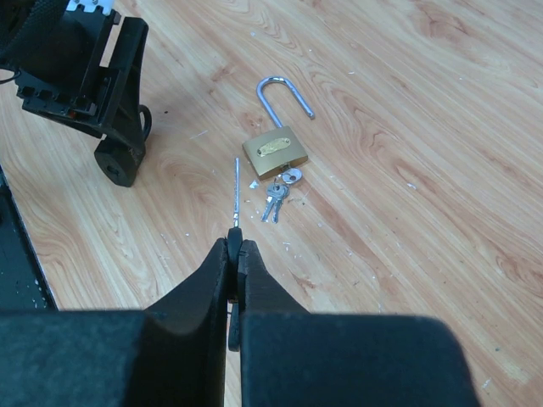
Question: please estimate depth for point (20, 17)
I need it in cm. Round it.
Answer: 23 cm.

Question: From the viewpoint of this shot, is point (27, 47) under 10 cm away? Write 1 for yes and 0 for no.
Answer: 0

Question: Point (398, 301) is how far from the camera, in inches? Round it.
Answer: Its depth is about 13 in.

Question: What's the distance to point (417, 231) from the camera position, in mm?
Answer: Roughly 354 mm from the viewpoint.

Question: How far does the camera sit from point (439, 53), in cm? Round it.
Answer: Roughly 46 cm.

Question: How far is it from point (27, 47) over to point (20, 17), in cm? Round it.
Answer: Straight line: 2 cm.

